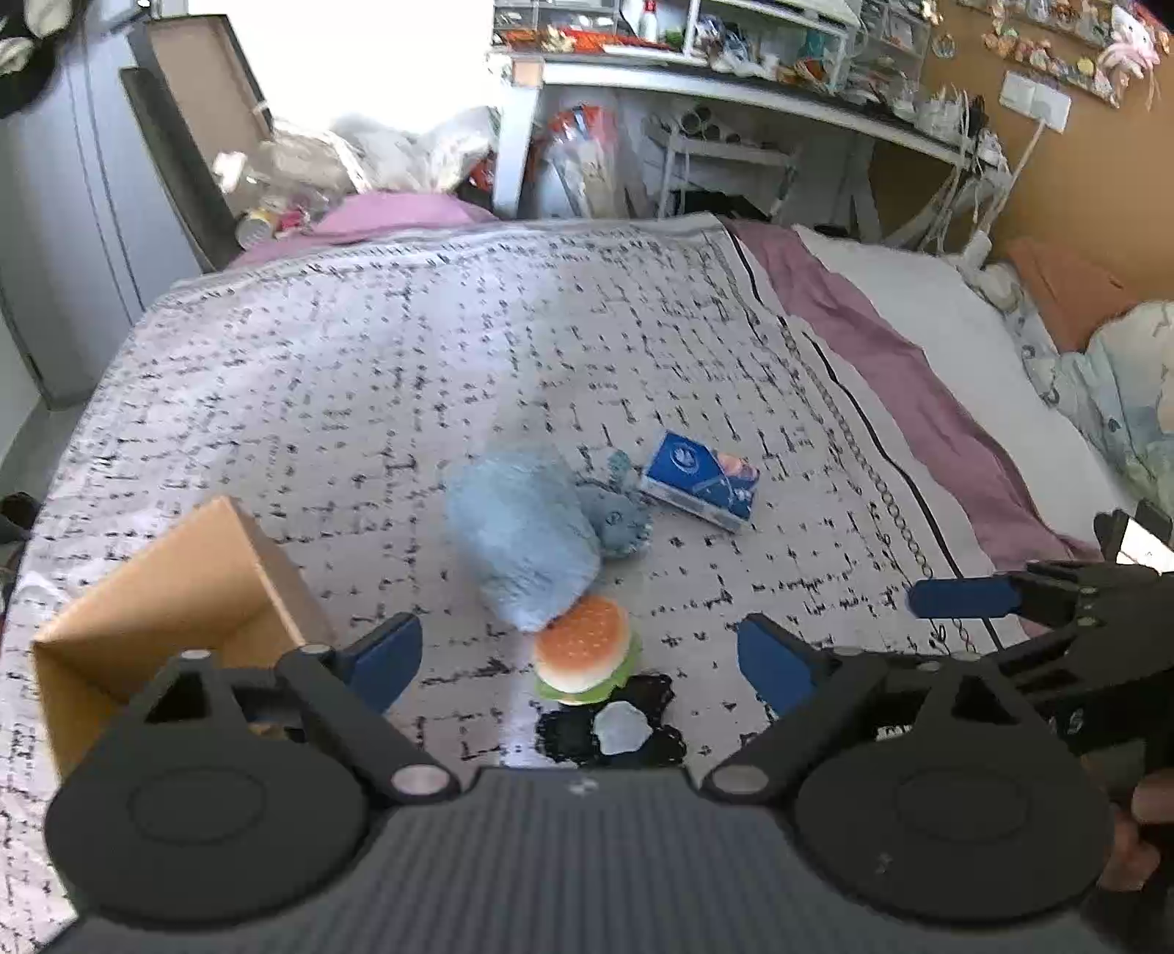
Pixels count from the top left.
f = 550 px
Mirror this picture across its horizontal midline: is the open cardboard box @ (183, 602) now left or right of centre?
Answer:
left
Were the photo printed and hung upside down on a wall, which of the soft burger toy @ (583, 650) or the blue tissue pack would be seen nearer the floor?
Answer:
the blue tissue pack
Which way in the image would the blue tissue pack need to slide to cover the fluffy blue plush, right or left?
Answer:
left
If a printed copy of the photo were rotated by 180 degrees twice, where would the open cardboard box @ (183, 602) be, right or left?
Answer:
left
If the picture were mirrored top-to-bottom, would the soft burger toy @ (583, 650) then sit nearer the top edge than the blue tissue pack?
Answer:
yes
